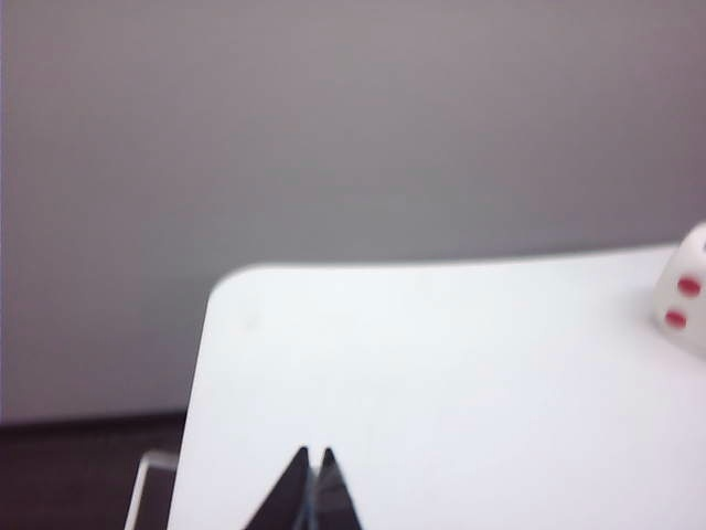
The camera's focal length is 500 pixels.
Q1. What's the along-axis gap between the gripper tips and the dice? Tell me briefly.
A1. 0.268 m from the fingertips.

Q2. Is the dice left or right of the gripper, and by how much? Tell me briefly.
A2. Maybe 0.252 m to the right.

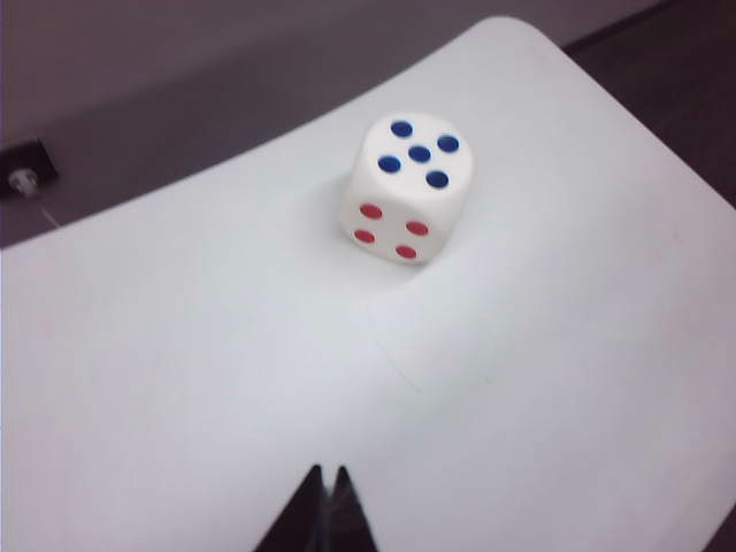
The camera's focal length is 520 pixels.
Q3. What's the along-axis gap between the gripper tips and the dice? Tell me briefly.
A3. 0.273 m from the fingertips.

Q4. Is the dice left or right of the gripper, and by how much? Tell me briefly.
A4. Maybe 0.030 m to the right.

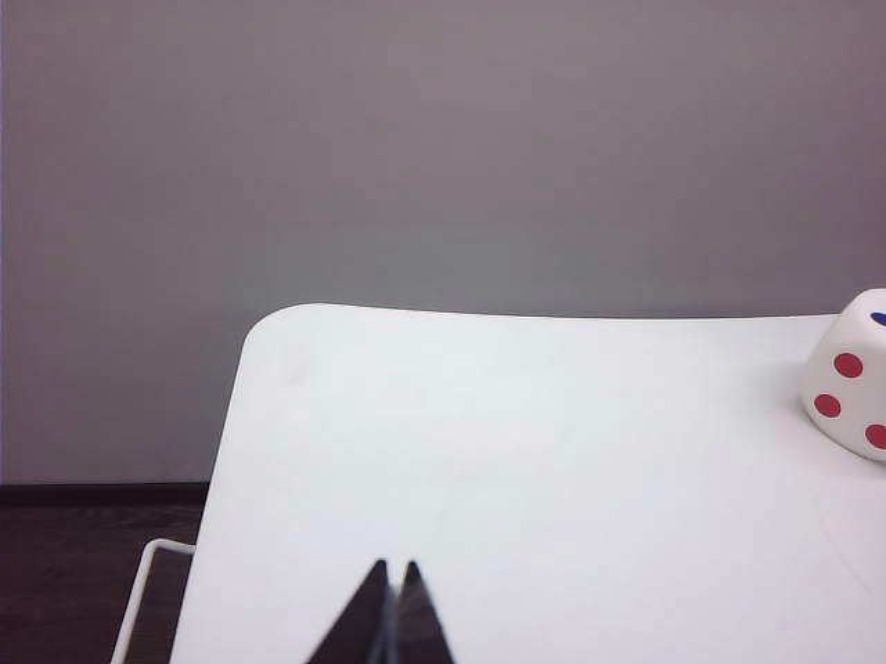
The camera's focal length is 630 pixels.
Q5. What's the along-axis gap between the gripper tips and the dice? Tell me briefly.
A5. 0.265 m from the fingertips.

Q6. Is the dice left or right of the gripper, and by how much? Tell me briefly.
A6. Maybe 0.246 m to the right.

